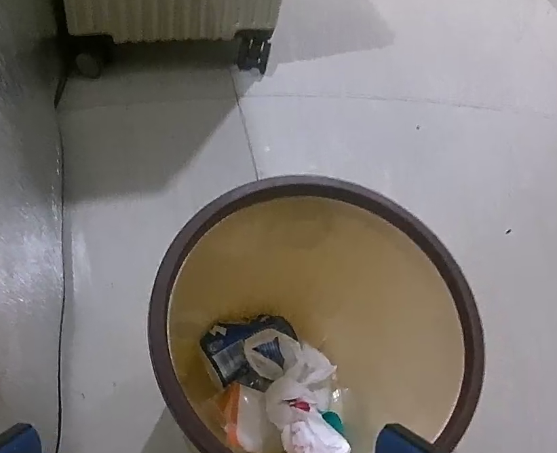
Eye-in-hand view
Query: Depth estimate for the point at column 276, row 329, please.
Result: 53.9cm
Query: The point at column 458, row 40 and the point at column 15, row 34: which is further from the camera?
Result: the point at column 458, row 40
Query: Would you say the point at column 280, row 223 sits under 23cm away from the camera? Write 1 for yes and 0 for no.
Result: 0
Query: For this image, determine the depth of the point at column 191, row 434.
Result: 28.2cm
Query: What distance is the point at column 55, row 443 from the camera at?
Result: 45.3cm
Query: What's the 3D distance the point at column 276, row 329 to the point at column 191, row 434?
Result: 26.2cm
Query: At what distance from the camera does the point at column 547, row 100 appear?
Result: 105.8cm
